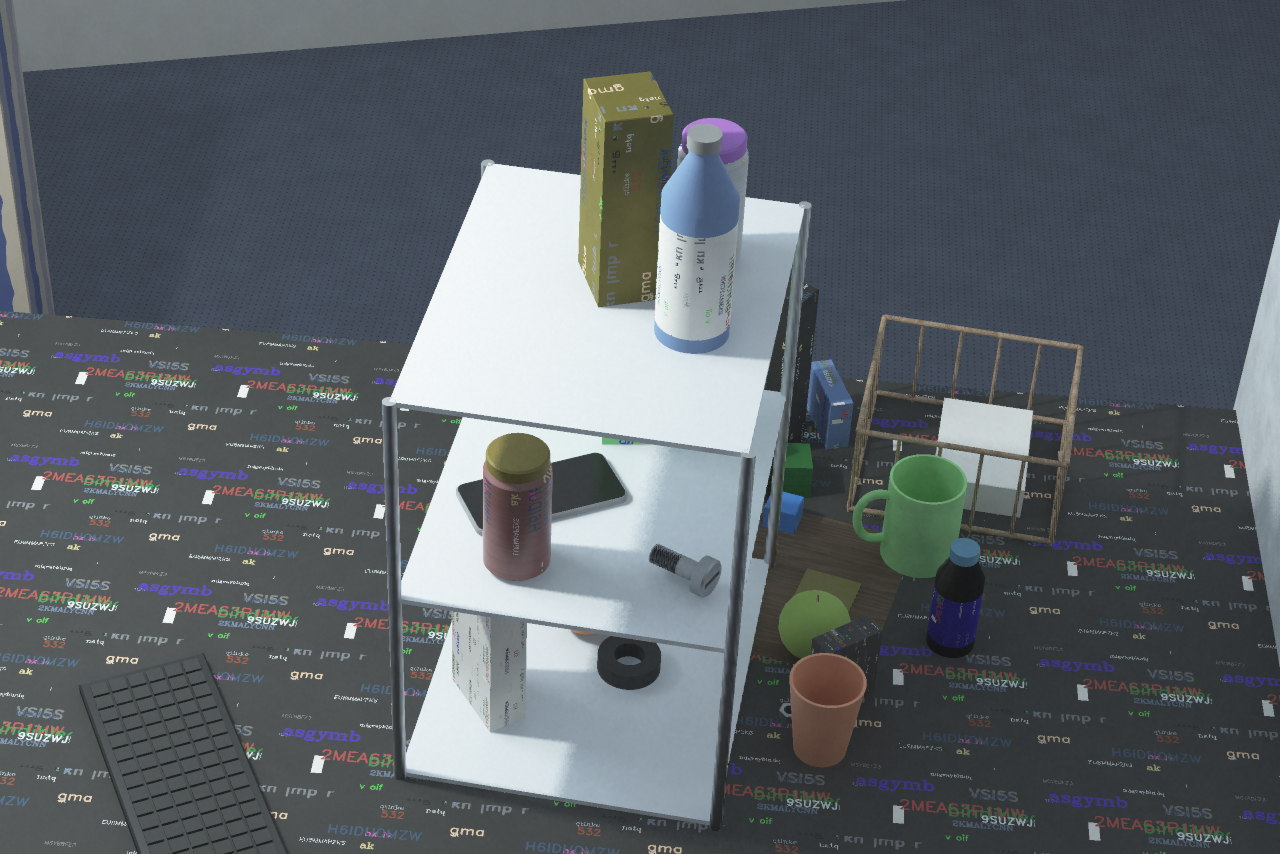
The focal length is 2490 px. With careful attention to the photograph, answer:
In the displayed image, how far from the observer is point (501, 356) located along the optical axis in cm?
221.8

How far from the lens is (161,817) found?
7.816 feet

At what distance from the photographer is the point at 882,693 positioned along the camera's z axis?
2575 millimetres

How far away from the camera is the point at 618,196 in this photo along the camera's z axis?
220.7cm

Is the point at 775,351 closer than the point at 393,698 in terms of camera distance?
No

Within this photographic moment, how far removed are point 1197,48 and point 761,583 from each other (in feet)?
9.374

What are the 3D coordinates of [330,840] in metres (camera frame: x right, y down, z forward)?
(-0.297, 0.397, 2.391)

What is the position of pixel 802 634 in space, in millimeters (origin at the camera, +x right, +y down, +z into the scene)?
(167, 214, 2565)

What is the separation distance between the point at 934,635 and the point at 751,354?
51.7 cm

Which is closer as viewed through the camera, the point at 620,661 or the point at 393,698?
the point at 393,698

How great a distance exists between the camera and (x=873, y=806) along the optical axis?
2453mm

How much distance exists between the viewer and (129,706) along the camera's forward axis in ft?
8.182

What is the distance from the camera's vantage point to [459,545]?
2.369 m

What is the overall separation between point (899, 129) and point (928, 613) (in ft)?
7.736

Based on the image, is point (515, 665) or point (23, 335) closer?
point (515, 665)

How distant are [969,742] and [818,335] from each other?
1.890 meters

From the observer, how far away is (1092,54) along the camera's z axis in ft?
16.869
